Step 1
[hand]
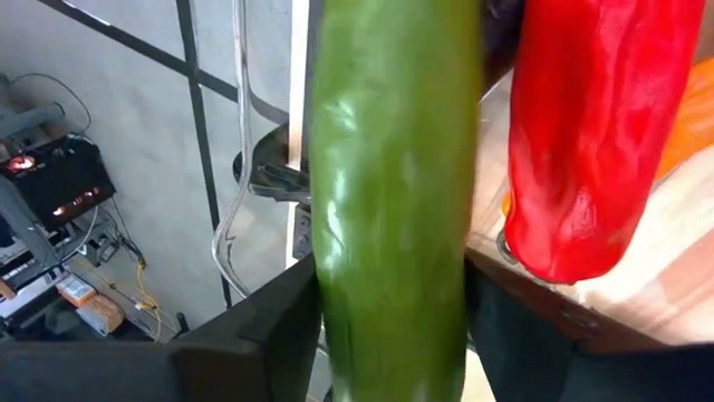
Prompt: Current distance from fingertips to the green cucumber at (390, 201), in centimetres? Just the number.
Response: 3.6

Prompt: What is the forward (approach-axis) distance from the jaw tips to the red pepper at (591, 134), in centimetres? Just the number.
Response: 0.7

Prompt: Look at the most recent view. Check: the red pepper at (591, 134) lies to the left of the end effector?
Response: No.

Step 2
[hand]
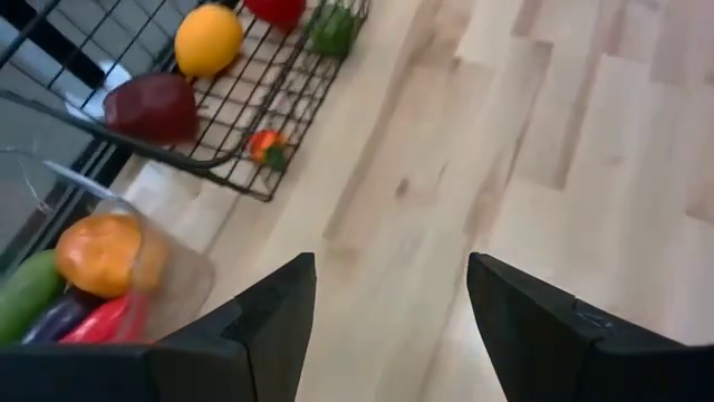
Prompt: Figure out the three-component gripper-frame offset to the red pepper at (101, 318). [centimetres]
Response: left: 19.9, then down: 11.1, then forward: 11.9

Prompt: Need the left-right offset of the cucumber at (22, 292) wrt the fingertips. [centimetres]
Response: left: 27.7

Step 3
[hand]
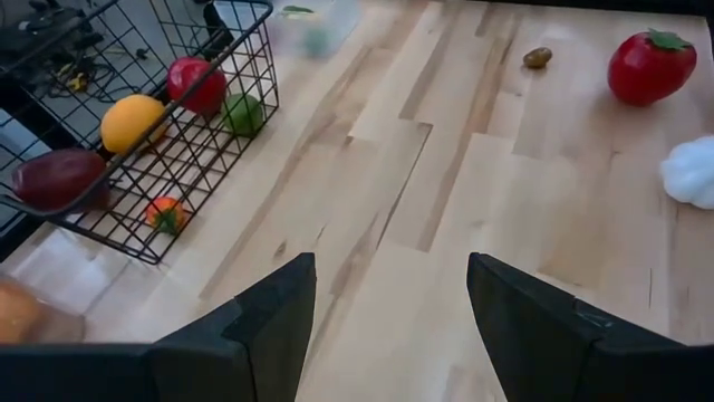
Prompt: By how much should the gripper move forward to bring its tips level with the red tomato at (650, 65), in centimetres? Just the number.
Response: 26.9

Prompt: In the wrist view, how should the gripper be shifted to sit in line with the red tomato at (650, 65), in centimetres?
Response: right: 26.5, then up: 6.4

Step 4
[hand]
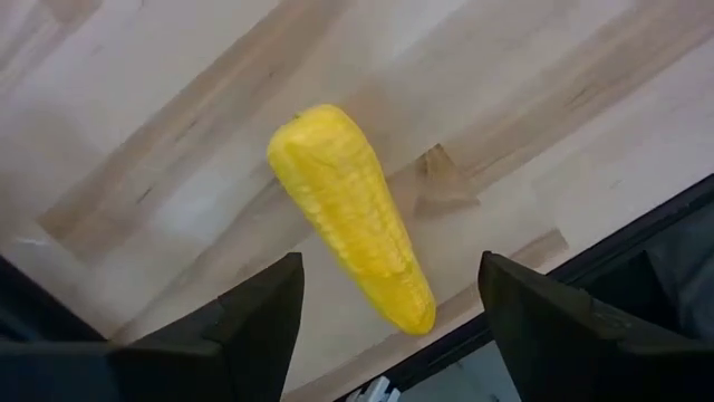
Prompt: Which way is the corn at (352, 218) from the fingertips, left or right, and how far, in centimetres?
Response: left: 1.3

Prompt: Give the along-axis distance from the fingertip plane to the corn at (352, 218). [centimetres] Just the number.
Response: 3.5

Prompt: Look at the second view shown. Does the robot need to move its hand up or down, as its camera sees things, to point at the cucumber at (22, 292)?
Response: down

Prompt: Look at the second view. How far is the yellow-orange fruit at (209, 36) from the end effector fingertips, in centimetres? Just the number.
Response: 34.6

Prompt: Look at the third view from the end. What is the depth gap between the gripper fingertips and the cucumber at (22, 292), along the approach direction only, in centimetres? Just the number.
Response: 14.5

